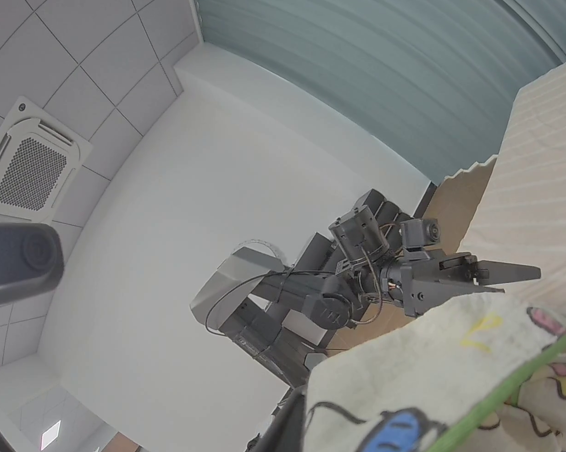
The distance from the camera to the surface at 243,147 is 2.476 m.
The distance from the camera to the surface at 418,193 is 2.085 m.
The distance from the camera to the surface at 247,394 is 2.049 m.
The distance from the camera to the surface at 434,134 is 1.659 m.
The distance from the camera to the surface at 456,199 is 1.621 m.
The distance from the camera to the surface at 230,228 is 2.340 m.
